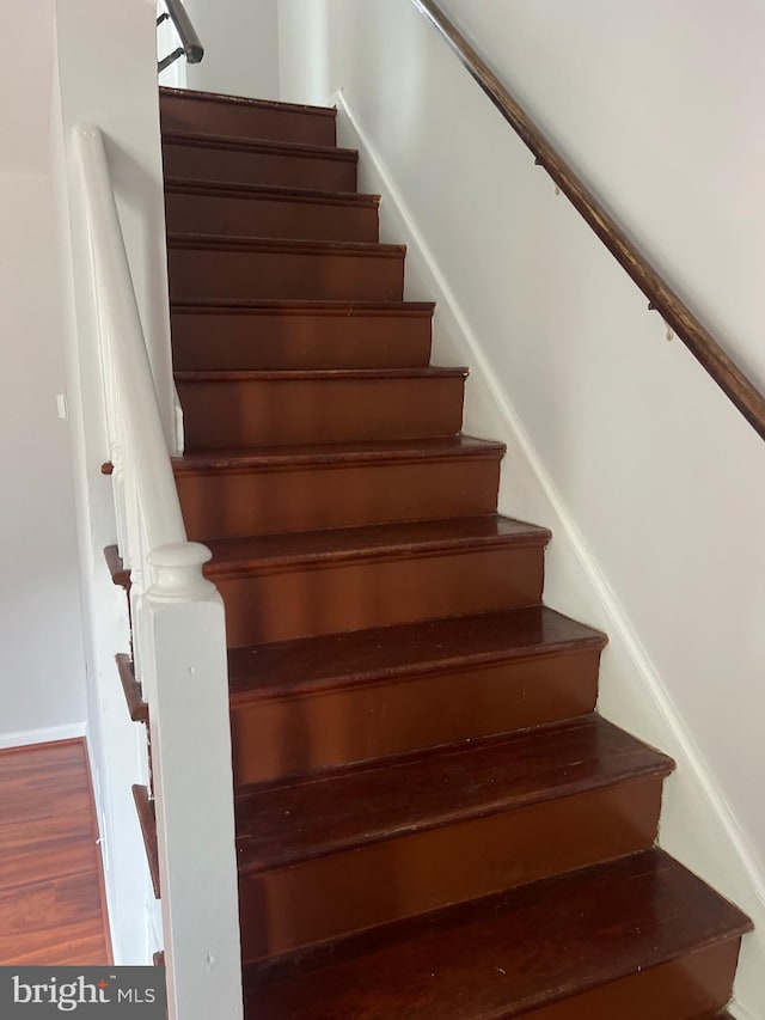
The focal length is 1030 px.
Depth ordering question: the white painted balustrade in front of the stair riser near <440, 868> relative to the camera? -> yes
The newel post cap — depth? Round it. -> 143 centimetres
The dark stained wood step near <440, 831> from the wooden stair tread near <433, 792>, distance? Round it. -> 8 centimetres
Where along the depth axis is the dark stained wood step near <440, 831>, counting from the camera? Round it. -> 194 centimetres
